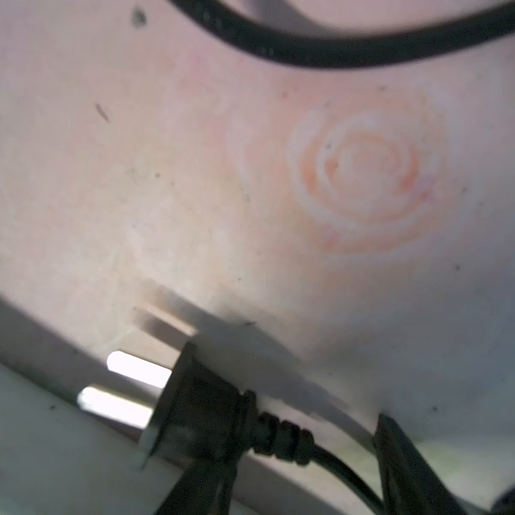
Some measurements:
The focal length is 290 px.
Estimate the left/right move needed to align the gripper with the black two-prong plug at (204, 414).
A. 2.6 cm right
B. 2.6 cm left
B
